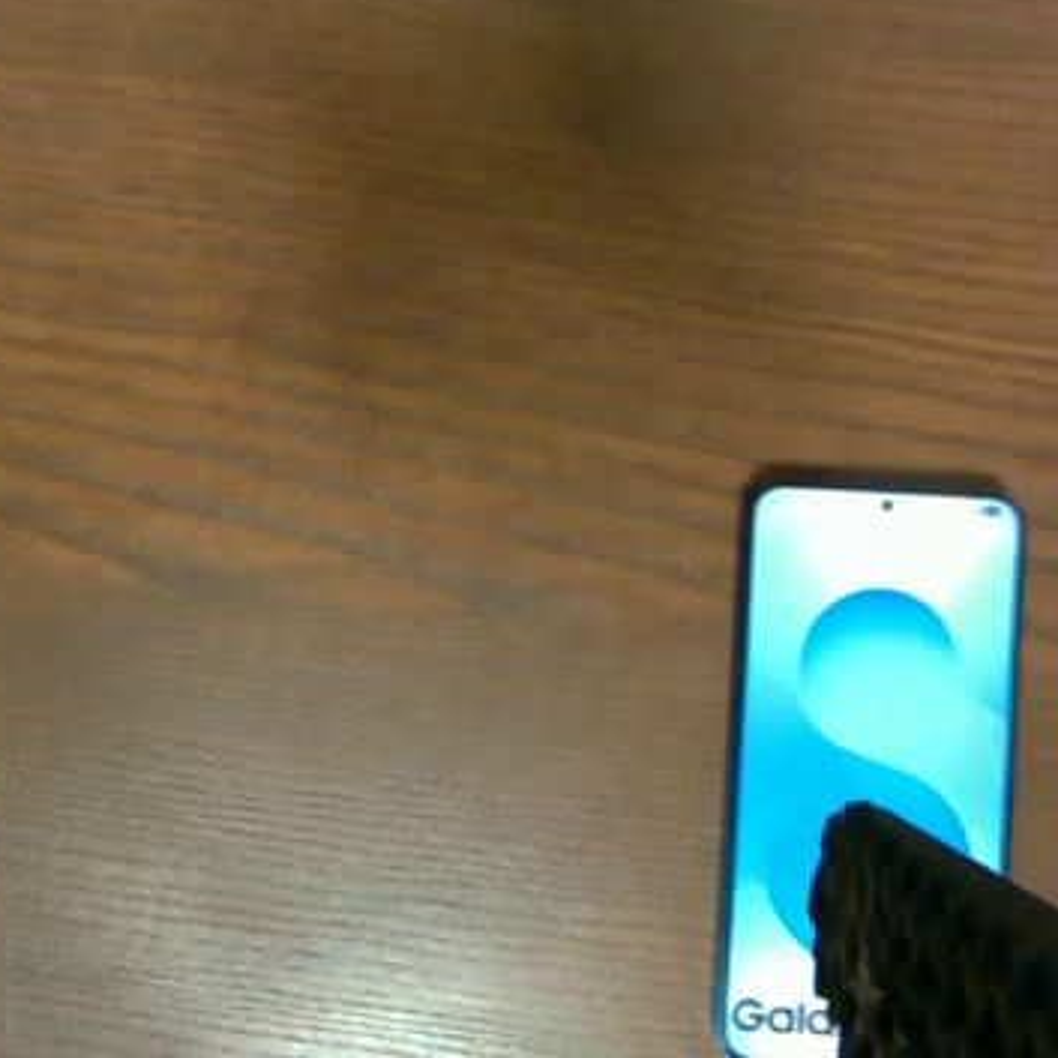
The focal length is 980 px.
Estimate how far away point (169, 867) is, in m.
0.269
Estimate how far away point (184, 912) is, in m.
0.268
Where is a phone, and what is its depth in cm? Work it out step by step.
Location: (879, 567)
Opposite edges: (730, 758), (1011, 773)
Size in the image = sqrt((1011 - 730)^2 + (773 - 758)^2) = 281 px
Actual size ≈ 7.6 cm
Depth = focal length * actual size / size in the image = 980 * 7.6 / 281 = 26.5 cm
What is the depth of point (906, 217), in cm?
27.2
